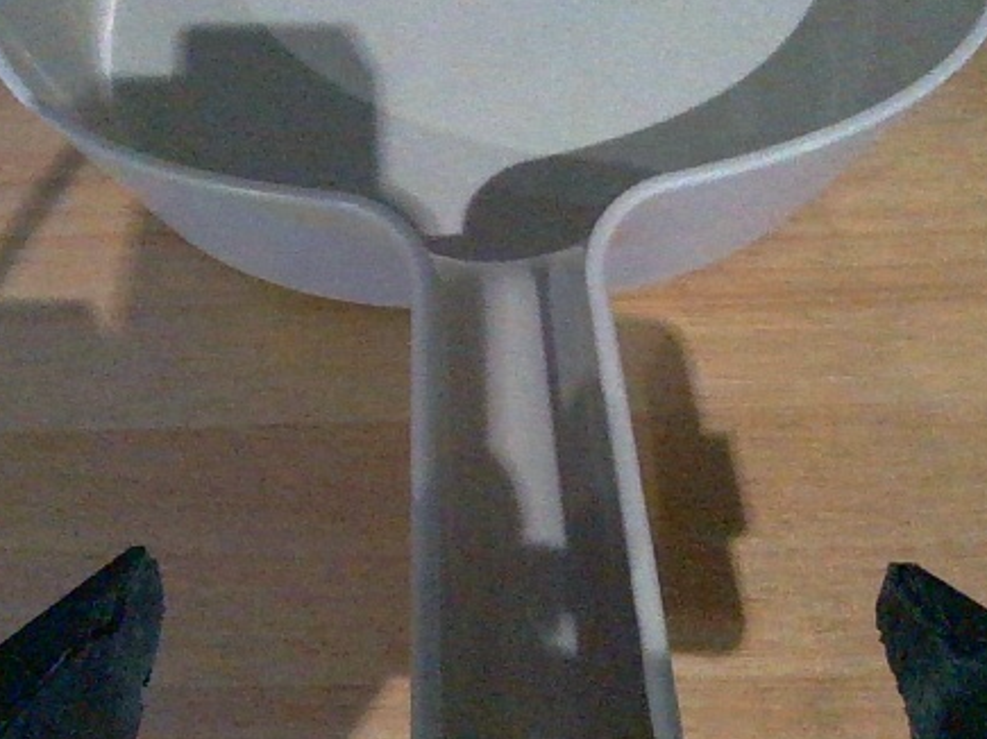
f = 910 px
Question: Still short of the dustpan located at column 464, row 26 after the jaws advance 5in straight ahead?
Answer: yes

